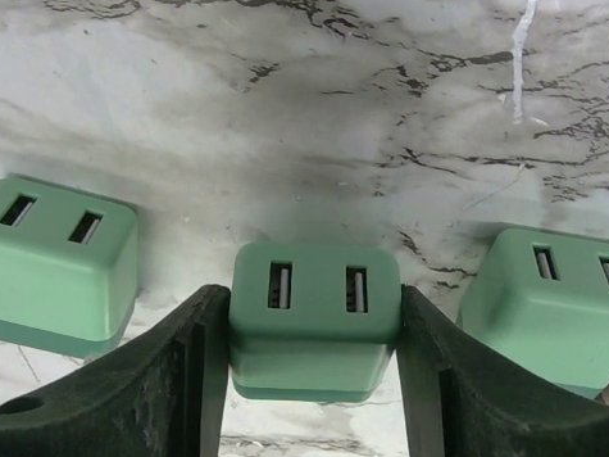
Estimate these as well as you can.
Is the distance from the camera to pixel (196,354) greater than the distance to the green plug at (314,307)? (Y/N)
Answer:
N.
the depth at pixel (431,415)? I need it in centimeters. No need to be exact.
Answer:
9
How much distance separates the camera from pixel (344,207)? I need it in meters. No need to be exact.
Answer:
0.15
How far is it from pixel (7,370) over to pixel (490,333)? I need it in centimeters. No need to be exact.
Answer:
20
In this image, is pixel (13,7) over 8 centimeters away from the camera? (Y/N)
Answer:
Y.
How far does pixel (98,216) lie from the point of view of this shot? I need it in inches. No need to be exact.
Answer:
6
